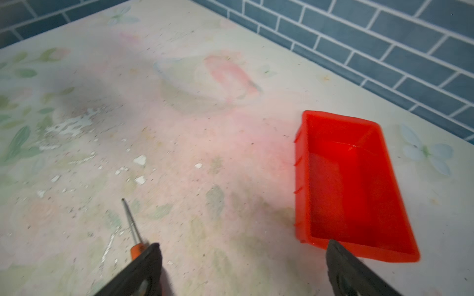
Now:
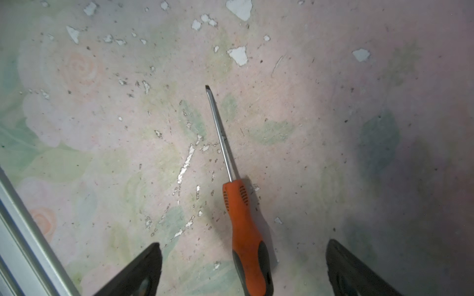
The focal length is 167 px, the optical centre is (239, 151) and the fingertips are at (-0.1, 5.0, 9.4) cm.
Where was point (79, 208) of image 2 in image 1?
out of view
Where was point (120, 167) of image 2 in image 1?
[58, 266]
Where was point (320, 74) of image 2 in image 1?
[181, 178]
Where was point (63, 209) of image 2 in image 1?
out of view
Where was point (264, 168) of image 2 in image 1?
[158, 232]
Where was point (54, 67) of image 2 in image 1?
[21, 214]
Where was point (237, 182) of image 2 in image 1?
[139, 244]
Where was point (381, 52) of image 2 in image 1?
[206, 162]
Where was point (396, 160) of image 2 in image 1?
[225, 205]
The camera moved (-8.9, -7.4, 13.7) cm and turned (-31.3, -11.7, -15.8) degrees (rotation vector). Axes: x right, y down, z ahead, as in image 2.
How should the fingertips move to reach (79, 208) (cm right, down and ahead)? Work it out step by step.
Same point in image 1: out of view, so can't triangulate
Depth by eye ~ 14.6 cm
Right of the camera ~ -14.1 cm
Down from the camera ~ 4.6 cm
Offset = (right, down, depth) - fingertips = (-14.1, 4.6, 14.6) - (-0.1, 5.0, 9.4) = (-14.0, -0.4, 5.2) cm
Between the fingers? no
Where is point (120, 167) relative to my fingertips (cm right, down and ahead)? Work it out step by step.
Same point in image 1: (58, 266)
Lens distortion: small, but non-square pixels can throw off triangulation
Depth by eye ~ 14.2 cm
Right of the camera = (x - centre x) * depth / focal length = (120 - 239) * 14.2 / 167 = -10.1 cm
Down from the camera = (y - centre y) * depth / focal length = (167 - 151) * 14.2 / 167 = 1.4 cm
Offset = (right, down, depth) - fingertips = (-10.1, 1.4, 14.2) - (-0.1, 5.0, 9.4) = (-10.0, -3.6, 4.8) cm
Between the fingers? no
